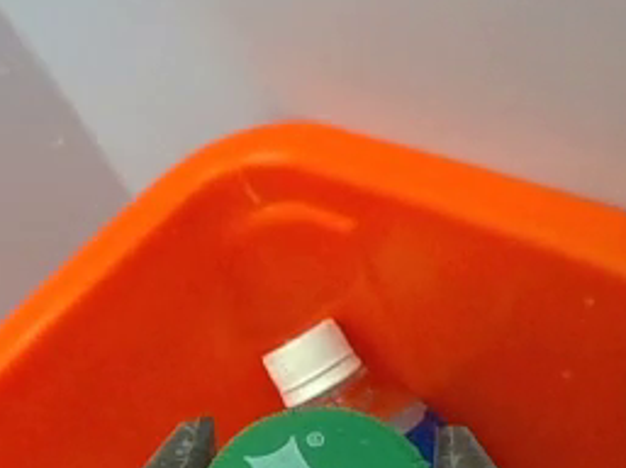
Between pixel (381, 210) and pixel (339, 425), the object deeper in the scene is pixel (381, 210).
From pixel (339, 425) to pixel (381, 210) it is 176mm.
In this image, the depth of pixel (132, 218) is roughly 330mm.
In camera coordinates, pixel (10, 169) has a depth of 455mm.
